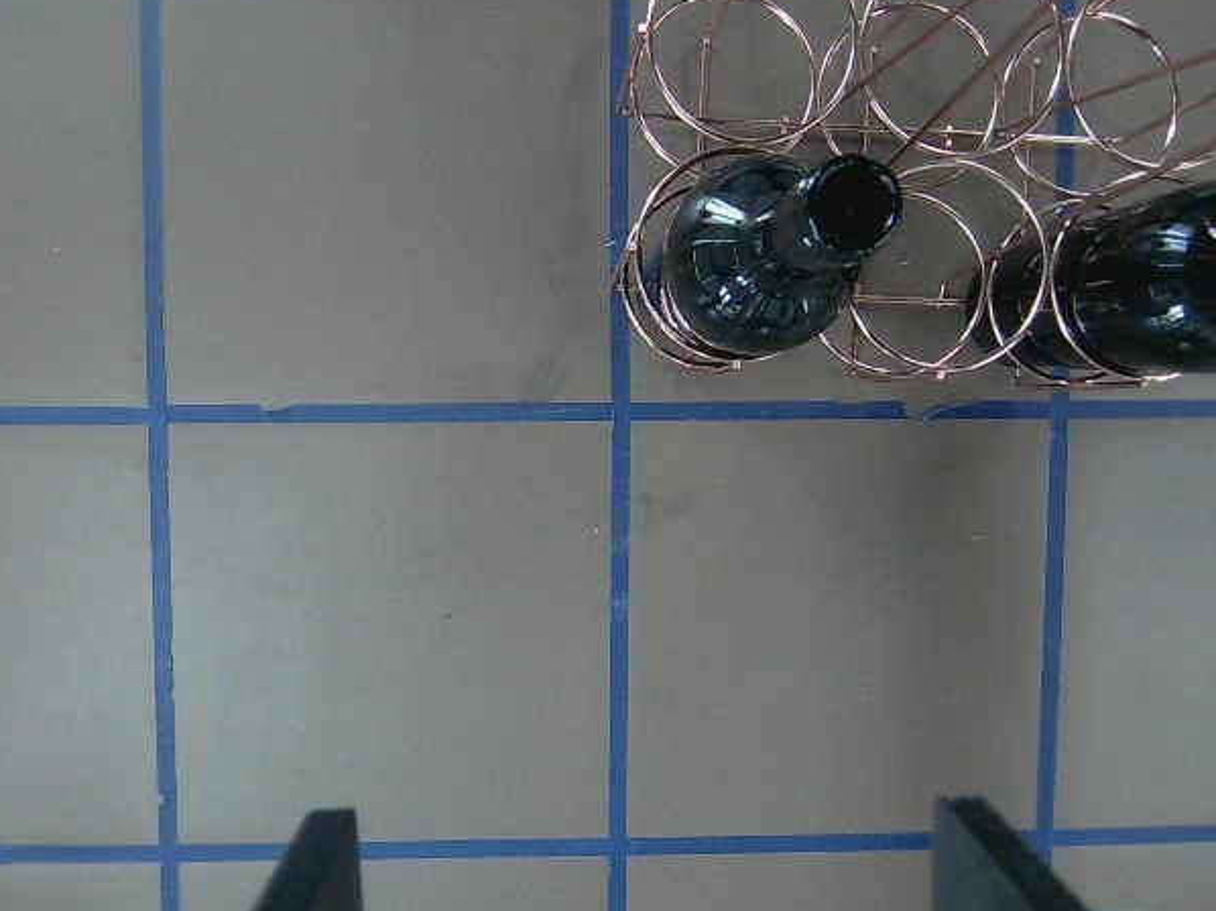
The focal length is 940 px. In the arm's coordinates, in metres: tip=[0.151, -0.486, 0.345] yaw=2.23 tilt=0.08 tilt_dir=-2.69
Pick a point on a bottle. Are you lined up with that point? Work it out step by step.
Bottle: pixel (771, 236)
Spot straight below the gripper: (584, 575)
Offset right in the picture ~ 0.053 m
Offset up in the picture ~ 0.131 m
Picture right, in the arm's axes = (cos(yaw), sin(yaw)) = (cos(2.23), sin(2.23)) = (-0.612, 0.790)
Picture up, in the arm's axes = (-sin(yaw), cos(yaw)) = (-0.790, -0.612)
Move = offset right * picture right + offset up * picture up = 0.053 * (-0.612, 0.790) + 0.131 * (-0.790, -0.612) = (-0.136, -0.038) m
Goal = tip + move = (0.151, -0.486) + (-0.136, -0.038) = (0.015, -0.524) m
Length of the move = sqrt((-0.136)**2 + (-0.038)**2) = 0.141 m
Lined up (within 0.02 m)? 0.141 >= 0.02, so no
